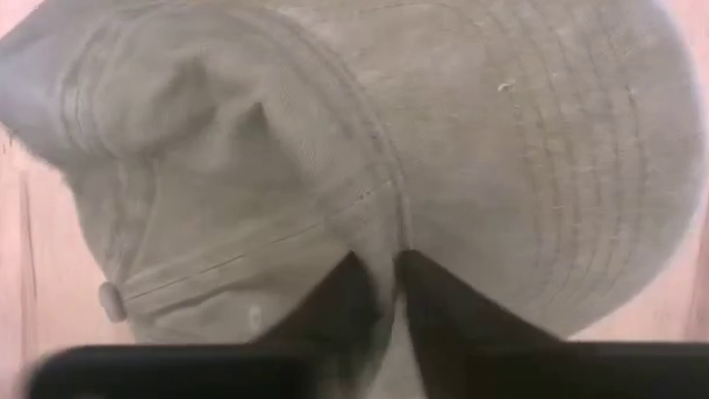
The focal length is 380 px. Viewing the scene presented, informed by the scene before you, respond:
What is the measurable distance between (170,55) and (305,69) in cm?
4.3

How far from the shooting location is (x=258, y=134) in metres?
0.120

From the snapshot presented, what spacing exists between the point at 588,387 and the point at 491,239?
0.337ft

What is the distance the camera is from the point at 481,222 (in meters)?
0.134

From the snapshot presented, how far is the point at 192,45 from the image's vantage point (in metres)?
0.117

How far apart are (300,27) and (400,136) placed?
0.046 meters

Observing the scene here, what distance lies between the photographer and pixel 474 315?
6.8 cm

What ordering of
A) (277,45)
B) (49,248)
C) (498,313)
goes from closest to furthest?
(498,313) < (277,45) < (49,248)

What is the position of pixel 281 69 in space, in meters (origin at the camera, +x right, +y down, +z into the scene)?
(-0.023, -0.040, 0.117)

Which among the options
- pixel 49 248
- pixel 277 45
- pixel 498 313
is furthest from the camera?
pixel 49 248

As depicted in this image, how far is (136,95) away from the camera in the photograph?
0.121 meters

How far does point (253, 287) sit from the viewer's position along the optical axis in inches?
5.05

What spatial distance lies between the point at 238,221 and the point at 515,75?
10.8cm

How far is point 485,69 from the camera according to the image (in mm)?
129

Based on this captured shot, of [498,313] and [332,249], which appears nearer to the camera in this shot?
[498,313]

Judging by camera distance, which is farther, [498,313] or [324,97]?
[324,97]

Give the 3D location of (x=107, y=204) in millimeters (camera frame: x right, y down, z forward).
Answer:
(-91, 2, 137)

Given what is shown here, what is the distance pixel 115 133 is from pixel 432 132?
10.7cm

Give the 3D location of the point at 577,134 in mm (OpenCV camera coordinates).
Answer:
(81, -24, 136)

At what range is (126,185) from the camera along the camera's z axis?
0.437 feet

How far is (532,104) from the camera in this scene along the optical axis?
13.3 cm

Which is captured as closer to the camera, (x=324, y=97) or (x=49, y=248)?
(x=324, y=97)

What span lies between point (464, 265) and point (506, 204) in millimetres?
27
